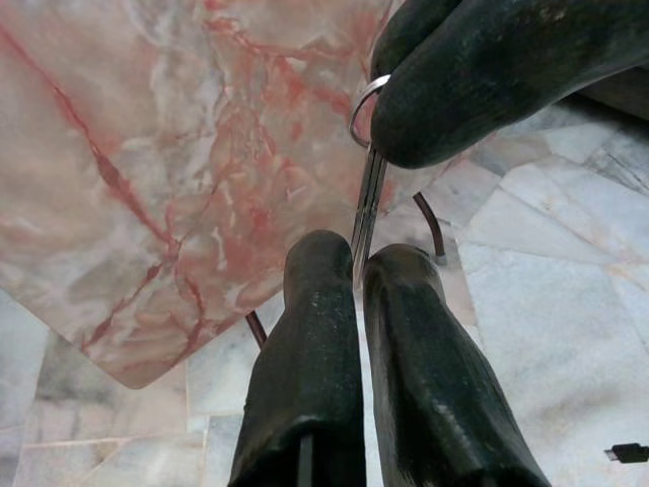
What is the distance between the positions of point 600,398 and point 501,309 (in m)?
0.23

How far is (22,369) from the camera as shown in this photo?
0.87m

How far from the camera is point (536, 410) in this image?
751 millimetres

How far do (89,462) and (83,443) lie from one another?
0.128 ft

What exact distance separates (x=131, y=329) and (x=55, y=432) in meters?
0.47

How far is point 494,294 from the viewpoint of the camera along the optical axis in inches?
35.26

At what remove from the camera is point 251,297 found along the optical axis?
63.8 cm

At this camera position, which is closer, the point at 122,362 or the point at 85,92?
the point at 85,92

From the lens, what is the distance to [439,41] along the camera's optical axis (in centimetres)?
7.9

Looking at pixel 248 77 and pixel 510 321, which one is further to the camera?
pixel 510 321

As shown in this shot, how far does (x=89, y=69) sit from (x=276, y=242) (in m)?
0.33

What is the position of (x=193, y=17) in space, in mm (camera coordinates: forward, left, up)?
(363, 122, 203)

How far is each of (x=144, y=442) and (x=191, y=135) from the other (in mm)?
624

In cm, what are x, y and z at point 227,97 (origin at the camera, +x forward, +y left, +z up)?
(42.6, 10.6, 15.3)

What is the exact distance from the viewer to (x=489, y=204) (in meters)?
1.05

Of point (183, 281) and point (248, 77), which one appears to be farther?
point (183, 281)

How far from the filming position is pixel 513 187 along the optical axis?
3.567 ft

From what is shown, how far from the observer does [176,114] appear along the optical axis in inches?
15.78

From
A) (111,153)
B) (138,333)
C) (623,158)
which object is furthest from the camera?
(623,158)

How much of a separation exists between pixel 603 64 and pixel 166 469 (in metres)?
0.86

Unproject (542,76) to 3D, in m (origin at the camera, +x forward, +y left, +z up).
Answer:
(0.072, -0.038, 0.030)

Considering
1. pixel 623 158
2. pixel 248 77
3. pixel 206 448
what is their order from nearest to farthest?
1. pixel 248 77
2. pixel 206 448
3. pixel 623 158

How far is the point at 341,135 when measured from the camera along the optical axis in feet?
1.86
